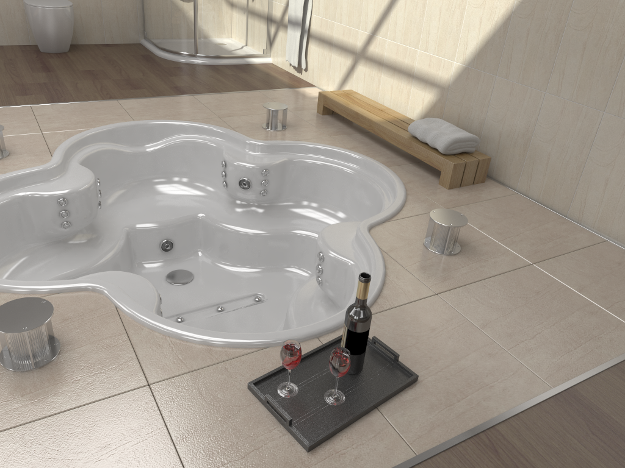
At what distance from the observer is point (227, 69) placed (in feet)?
14.5

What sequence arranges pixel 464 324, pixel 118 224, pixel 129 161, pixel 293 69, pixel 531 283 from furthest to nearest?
pixel 293 69 → pixel 129 161 → pixel 118 224 → pixel 531 283 → pixel 464 324

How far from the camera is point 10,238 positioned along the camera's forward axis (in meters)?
2.38

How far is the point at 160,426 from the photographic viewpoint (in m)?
1.30

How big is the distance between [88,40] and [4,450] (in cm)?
437

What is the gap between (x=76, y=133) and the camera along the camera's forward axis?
290 centimetres

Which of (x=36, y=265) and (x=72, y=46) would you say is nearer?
(x=36, y=265)

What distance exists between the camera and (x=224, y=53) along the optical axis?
14.9ft

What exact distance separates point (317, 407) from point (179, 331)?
1.54ft

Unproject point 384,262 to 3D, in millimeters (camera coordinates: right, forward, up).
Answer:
(266, 2009, -105)

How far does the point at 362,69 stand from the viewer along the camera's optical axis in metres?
3.67

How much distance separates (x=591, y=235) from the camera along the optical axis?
7.83 ft

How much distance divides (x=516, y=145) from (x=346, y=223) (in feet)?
3.29

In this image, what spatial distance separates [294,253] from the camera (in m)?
3.05

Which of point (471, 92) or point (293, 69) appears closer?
point (471, 92)

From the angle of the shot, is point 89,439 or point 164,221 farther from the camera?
point 164,221

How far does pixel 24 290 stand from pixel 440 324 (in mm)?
1313

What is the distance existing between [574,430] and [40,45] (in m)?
4.54

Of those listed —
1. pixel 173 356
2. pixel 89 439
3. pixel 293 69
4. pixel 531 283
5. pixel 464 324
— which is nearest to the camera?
pixel 89 439

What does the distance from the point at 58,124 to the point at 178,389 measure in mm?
2172

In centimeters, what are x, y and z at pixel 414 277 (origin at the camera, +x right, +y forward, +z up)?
(37, 197, -16)

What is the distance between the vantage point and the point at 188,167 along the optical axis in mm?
3217

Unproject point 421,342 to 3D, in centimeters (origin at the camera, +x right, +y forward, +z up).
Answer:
(33, 165, -33)
